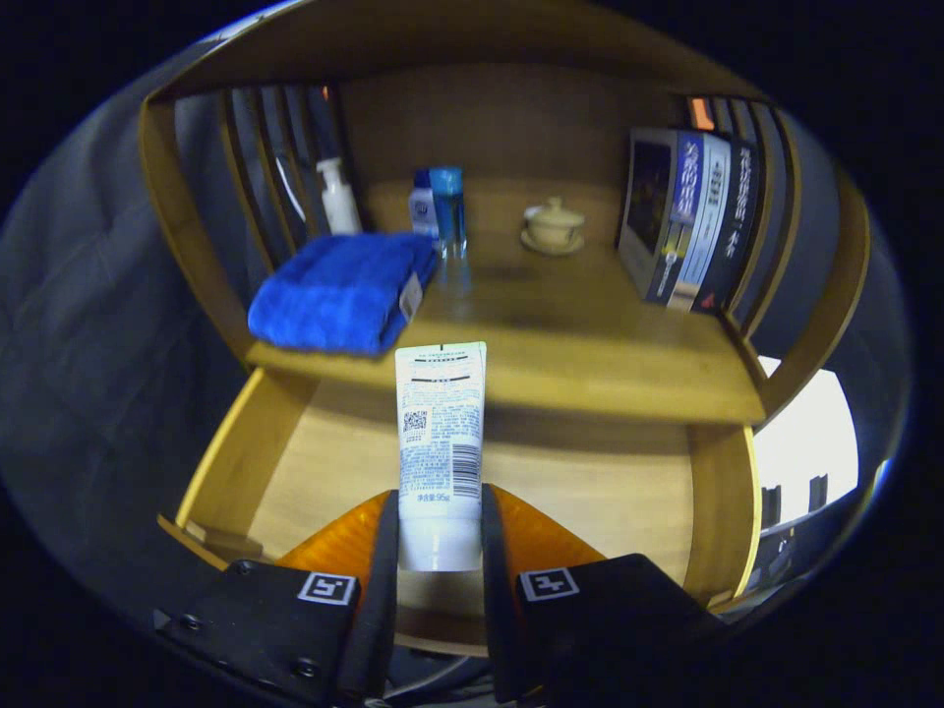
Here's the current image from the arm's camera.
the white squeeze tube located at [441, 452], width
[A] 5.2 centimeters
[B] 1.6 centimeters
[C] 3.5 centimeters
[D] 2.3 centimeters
C
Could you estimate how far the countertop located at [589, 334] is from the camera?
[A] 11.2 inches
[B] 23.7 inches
A
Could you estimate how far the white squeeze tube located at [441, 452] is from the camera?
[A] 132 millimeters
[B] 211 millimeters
A
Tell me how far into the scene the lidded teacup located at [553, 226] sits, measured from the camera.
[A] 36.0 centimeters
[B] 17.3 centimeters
A
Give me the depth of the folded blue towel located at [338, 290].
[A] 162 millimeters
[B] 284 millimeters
B
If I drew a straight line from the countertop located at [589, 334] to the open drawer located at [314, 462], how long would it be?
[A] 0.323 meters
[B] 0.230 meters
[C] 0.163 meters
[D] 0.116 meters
A
